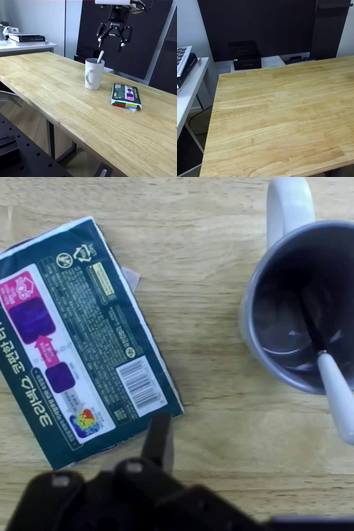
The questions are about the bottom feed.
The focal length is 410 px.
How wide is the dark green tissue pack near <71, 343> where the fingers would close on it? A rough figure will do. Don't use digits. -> One hundred nine millimetres.
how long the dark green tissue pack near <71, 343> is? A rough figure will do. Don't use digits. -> One hundred fifty-nine millimetres.
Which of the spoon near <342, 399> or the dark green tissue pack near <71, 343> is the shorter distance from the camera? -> The spoon.
